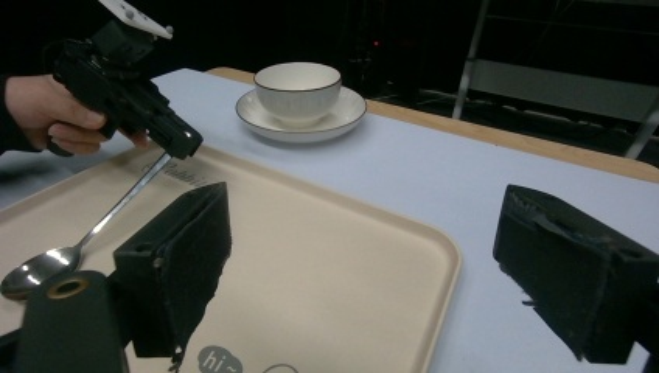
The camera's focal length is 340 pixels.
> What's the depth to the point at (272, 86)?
approx. 46.5 centimetres
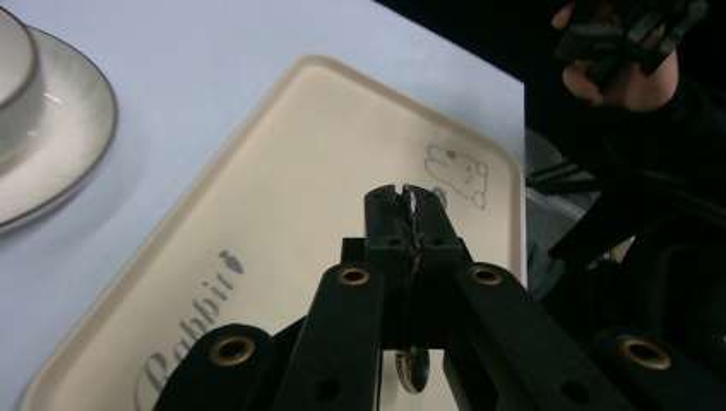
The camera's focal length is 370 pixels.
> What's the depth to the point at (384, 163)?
approx. 34.9 centimetres
